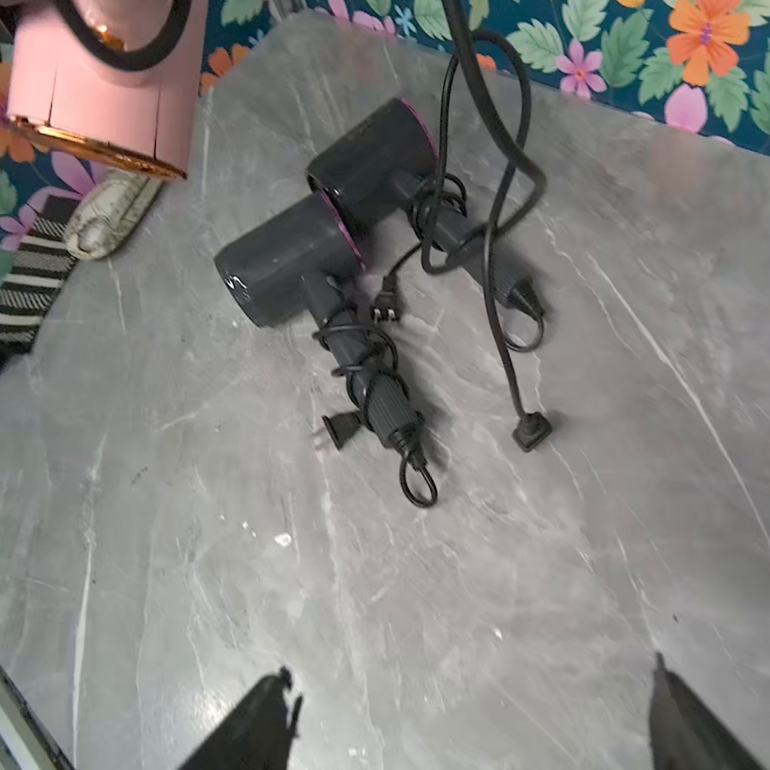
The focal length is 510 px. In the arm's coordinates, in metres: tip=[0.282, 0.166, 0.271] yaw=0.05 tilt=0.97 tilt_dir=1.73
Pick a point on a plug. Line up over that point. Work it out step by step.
Plug: pixel (531, 436)
Going straight down, the gripper lands at: (516, 710)
Gap right in the picture ≈ 0.021 m
Gap up in the picture ≈ 0.171 m
Picture right, in the arm's axes = (cos(yaw), sin(yaw)) = (cos(0.05), sin(0.05)) = (0.999, 0.050)
Picture up, in the arm's axes = (-sin(yaw), cos(yaw)) = (-0.050, 0.999)
Move = gap right * picture right + gap up * picture up = 0.021 * (0.999, 0.050) + 0.171 * (-0.050, 0.999) = (0.012, 0.172) m
New position = tip + move = (0.282, 0.166) + (0.012, 0.172) = (0.294, 0.338) m
Distance to move = sqrt(0.012^2 + 0.172^2) = 0.172 m
Lined up before moving (within 0.02 m)? 0.172 >= 0.02, so no
